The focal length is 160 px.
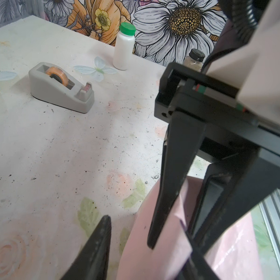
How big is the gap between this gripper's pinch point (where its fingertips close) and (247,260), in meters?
0.079

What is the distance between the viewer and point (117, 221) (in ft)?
0.756

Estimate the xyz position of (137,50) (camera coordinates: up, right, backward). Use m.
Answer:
(0.331, -0.013, -0.613)

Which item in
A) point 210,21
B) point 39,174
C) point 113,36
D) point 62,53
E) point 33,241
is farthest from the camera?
point 113,36

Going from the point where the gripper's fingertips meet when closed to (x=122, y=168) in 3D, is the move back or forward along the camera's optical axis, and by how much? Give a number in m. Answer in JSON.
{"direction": "forward", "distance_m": 0.185}

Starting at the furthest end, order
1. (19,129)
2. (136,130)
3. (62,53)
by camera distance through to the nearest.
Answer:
(62,53)
(136,130)
(19,129)

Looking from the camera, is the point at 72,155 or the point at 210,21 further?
the point at 210,21

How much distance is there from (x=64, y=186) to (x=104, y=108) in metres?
0.180

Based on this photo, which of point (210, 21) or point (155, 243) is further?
point (210, 21)

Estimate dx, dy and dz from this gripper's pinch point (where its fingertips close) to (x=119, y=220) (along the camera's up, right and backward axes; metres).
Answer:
(-0.060, -0.029, -0.136)

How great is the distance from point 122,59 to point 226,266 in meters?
0.463

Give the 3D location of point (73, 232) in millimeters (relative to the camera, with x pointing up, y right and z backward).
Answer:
(-113, -86, -208)

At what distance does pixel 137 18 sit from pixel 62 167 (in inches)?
21.10

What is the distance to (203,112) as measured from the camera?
0.289 feet

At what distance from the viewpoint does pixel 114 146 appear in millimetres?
304

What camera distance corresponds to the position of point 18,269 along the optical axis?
0.176 m

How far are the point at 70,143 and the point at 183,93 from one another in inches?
9.56

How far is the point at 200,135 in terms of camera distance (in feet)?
0.286

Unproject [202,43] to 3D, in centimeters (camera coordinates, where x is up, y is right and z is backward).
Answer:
(32.7, 22.4, -55.8)

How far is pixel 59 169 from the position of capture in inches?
9.82

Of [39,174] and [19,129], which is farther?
[19,129]

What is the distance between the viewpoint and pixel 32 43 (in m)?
0.424

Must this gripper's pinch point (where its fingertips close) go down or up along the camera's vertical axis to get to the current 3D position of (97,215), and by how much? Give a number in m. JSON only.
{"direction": "down", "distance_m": 0.052}

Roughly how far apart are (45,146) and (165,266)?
260 mm

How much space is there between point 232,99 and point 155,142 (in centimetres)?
25.0

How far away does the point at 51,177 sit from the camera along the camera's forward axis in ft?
0.784

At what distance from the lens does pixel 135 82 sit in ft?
1.476
